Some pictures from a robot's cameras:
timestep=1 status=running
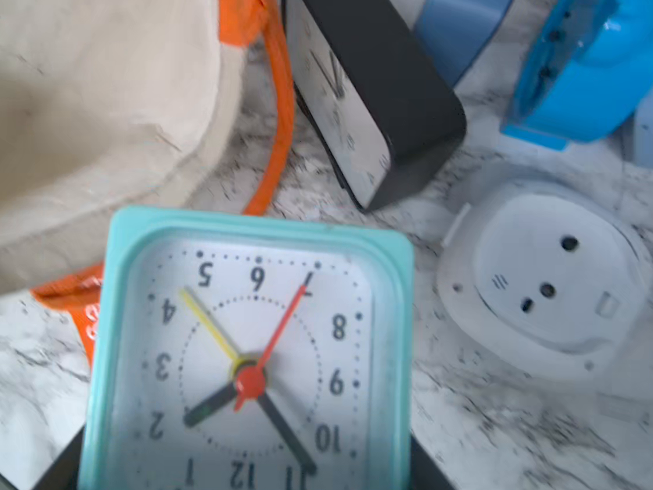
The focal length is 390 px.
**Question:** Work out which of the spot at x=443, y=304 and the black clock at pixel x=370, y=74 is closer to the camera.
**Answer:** Should be the black clock at pixel x=370, y=74.

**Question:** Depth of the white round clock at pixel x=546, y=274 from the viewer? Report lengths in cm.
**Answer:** Somewhere near 26.6cm.

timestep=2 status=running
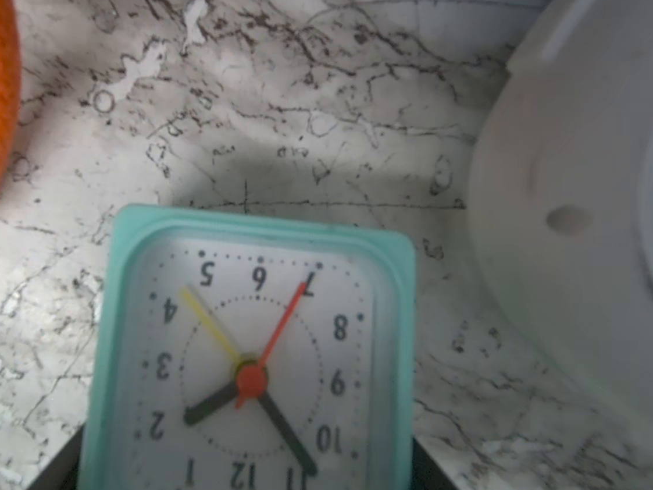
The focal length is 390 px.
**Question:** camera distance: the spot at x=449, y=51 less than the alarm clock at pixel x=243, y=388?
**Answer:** no

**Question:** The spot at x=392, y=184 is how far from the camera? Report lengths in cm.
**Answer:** I'd say 11.1cm.

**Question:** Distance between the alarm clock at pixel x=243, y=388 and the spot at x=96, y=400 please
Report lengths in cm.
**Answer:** I get 2.8cm.

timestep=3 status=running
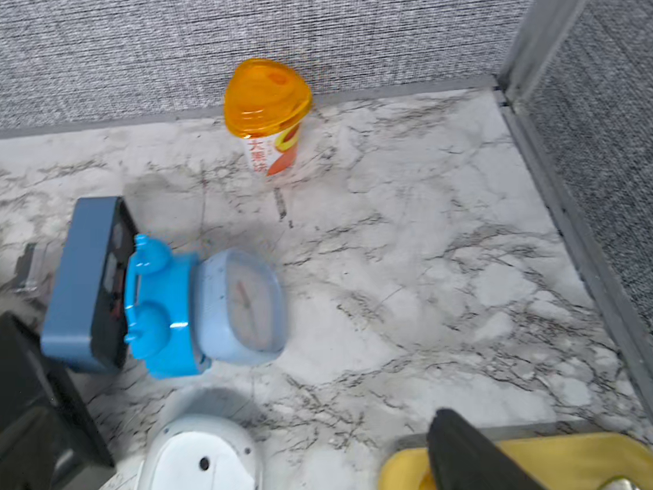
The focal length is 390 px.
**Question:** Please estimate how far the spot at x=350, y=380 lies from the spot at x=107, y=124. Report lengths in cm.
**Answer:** I get 45.3cm.

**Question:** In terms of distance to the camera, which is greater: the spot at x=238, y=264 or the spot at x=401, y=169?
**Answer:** My answer is the spot at x=401, y=169.

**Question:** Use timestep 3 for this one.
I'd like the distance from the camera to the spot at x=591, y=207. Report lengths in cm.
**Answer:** It's about 52.6cm away.

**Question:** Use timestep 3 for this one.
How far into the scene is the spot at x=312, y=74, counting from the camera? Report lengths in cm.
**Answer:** Estimated at 49.7cm.

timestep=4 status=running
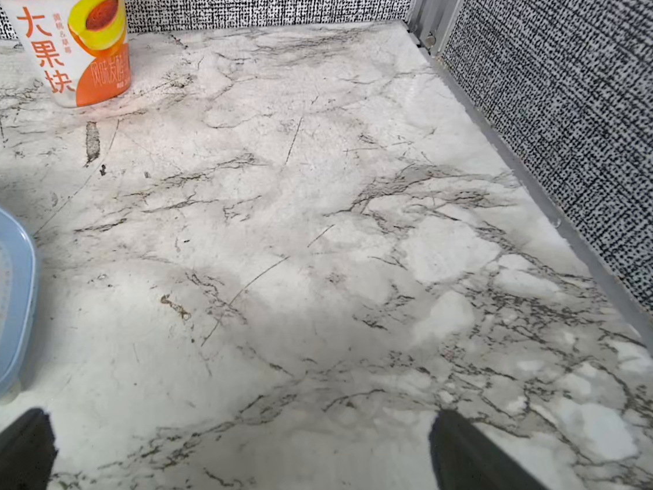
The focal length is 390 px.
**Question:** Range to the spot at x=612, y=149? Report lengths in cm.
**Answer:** About 32.0cm from the camera.

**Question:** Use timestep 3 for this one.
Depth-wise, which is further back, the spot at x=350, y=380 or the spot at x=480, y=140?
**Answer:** The spot at x=480, y=140, I'd say.

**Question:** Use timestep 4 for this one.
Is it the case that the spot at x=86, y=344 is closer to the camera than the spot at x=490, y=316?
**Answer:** yes

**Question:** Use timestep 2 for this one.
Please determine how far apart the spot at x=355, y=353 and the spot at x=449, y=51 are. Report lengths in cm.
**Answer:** approx 7.8cm

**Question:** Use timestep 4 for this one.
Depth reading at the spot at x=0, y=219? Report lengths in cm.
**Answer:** 15.5cm from the camera.

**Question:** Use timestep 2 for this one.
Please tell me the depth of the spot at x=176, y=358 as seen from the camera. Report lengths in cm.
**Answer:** I'd estimate 7.4cm.

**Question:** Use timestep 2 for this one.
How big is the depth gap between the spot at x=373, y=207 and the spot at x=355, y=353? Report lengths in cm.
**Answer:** Close to 2.7cm.

